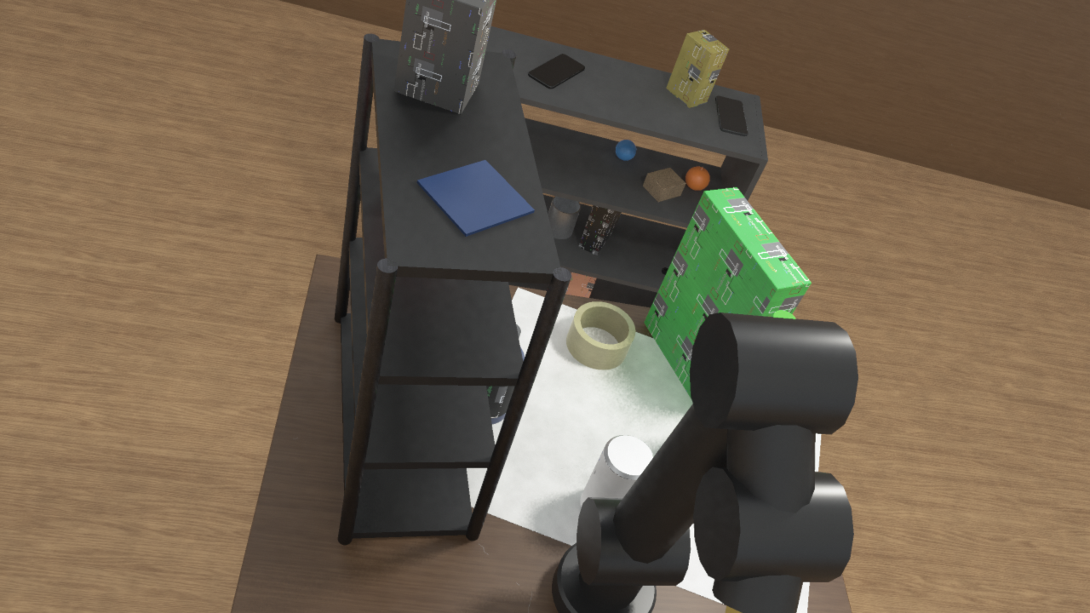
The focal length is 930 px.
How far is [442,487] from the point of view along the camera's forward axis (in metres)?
1.183

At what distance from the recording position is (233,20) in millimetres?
3457

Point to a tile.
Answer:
(475, 197)

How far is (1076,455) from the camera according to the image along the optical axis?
290.8 centimetres

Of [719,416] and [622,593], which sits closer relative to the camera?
[719,416]

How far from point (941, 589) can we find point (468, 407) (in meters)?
1.865

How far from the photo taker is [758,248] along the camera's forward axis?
1.235 metres

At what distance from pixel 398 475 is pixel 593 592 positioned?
28.7 cm

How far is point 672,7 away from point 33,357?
2457 mm

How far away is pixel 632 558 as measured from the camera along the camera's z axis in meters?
1.002

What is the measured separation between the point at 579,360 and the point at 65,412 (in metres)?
1.442

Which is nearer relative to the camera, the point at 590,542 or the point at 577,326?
the point at 590,542

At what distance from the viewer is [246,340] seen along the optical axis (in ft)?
8.099

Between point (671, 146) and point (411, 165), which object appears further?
point (671, 146)

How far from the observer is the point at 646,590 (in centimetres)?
112.4

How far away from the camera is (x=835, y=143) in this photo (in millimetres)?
3850

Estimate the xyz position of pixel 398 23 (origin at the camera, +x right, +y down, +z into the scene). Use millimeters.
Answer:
(-572, -1110, 3646)

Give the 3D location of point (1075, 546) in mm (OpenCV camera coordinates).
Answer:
(1512, 683, 2649)
